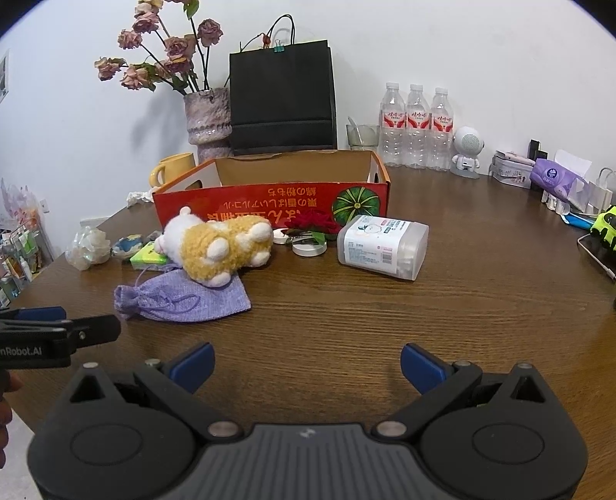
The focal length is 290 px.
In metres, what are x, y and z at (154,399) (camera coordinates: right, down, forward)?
(-0.043, 0.034, 0.067)

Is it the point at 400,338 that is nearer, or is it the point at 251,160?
the point at 400,338

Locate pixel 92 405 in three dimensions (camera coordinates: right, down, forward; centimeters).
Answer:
(-5.5, 3.3, 5.2)

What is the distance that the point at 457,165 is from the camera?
24.96 inches

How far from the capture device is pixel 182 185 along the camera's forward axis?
0.432m

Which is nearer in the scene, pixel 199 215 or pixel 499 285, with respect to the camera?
pixel 499 285

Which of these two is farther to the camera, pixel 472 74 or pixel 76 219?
pixel 76 219

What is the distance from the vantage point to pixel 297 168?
1.752 feet

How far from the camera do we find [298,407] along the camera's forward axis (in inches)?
6.88

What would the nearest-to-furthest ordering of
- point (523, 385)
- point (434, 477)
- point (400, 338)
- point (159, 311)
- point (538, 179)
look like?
point (434, 477) < point (523, 385) < point (400, 338) < point (159, 311) < point (538, 179)

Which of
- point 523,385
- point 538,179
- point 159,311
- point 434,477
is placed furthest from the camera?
point 538,179

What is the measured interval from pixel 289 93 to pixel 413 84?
0.322 m

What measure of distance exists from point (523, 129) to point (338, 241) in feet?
2.426

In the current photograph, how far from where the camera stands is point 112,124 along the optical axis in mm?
770

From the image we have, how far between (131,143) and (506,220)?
1129 millimetres

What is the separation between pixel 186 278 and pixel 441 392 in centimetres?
25.7

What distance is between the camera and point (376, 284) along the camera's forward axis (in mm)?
277

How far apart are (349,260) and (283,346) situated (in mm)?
117

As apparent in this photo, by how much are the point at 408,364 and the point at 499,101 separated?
810 millimetres

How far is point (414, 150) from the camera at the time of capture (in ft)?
2.131

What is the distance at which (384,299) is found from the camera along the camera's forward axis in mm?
257

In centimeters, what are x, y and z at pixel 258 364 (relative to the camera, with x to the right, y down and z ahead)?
(-3.8, 6.5, 20.6)

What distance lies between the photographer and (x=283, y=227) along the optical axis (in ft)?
1.206
